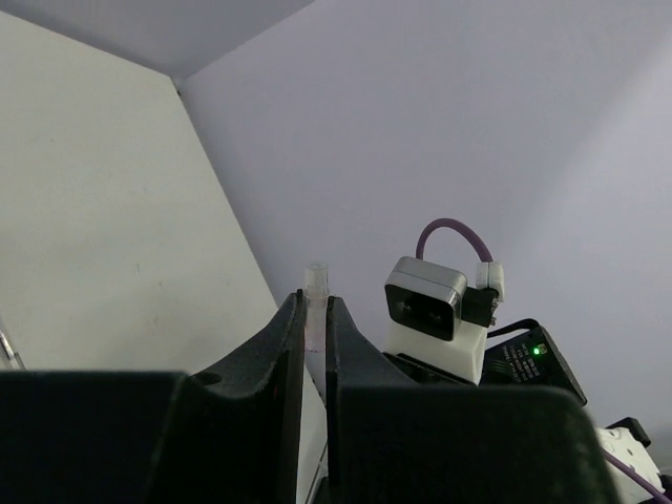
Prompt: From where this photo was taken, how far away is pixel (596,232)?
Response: It's 70.2cm away.

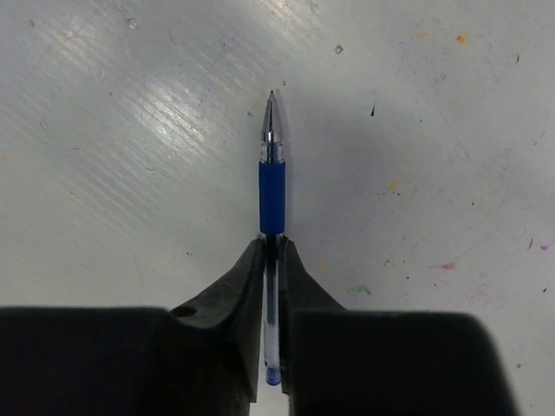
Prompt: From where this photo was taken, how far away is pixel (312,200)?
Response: It's 14.3cm away.

